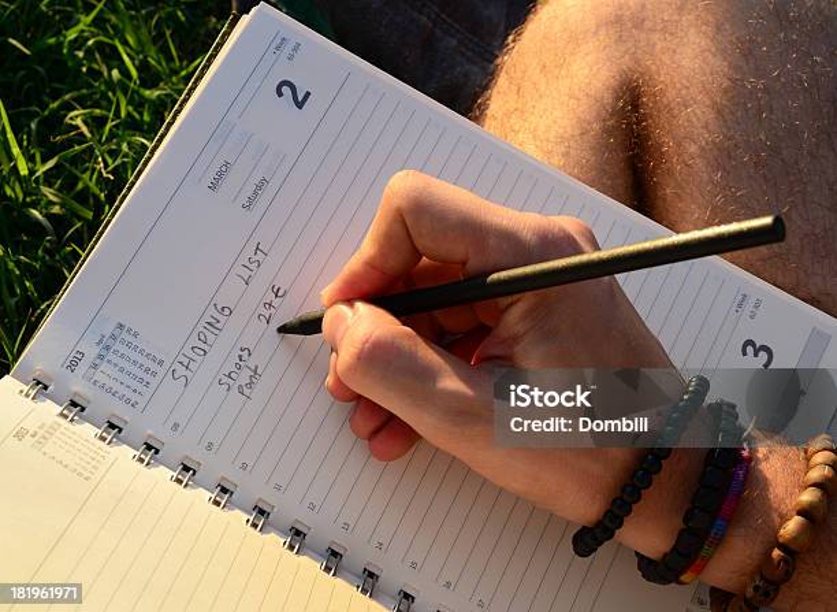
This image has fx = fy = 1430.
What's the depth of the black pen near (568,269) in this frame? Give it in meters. 0.448
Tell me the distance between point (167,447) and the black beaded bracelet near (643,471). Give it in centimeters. 16.7
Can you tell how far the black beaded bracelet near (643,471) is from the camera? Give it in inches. 19.2
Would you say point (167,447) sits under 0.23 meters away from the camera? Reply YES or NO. NO.
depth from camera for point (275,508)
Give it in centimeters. 50.6
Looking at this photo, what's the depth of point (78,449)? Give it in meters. 0.499
